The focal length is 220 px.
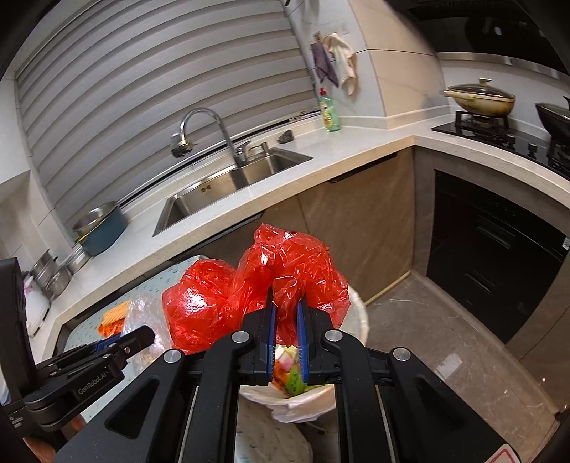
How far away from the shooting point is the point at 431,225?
795 mm

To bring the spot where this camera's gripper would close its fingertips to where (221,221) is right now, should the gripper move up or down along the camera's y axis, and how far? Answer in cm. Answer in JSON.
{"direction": "up", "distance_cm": 8.4}

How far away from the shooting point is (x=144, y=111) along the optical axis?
2.510 feet

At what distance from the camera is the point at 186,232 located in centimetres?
53.3

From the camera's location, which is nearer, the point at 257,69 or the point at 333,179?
the point at 333,179

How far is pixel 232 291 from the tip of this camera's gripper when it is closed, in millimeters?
37

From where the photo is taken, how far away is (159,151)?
35.37 inches

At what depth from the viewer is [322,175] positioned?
592mm

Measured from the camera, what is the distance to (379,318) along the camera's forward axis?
0.974 metres

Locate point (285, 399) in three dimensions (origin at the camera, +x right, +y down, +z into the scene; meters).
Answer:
(-0.002, 0.207, 0.232)

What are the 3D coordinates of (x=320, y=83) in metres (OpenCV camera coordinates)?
(0.173, -0.794, 0.907)

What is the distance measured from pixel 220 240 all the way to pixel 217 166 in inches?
22.62

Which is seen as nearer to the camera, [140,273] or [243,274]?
[243,274]

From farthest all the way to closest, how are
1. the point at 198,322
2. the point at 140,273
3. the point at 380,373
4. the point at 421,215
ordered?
the point at 421,215 > the point at 140,273 > the point at 198,322 > the point at 380,373

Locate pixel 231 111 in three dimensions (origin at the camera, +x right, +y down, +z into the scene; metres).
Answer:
(-0.274, -0.638, 0.945)

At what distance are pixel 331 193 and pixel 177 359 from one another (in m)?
0.637

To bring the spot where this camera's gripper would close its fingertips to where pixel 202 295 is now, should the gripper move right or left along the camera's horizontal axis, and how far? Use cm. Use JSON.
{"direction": "left", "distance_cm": 5.8}

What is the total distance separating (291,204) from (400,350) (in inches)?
22.43

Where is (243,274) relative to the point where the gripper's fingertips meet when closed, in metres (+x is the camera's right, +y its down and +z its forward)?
(-0.028, -0.015, 0.005)

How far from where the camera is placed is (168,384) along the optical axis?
5.0 centimetres

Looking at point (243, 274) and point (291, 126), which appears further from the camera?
point (291, 126)

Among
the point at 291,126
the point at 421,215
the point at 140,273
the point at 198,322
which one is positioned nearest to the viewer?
the point at 198,322

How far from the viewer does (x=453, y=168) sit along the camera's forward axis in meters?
0.558

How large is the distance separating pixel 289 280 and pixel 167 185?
1050 mm

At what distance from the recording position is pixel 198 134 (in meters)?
0.940

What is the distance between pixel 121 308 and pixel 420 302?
1224 millimetres

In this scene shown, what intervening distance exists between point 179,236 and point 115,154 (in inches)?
29.87
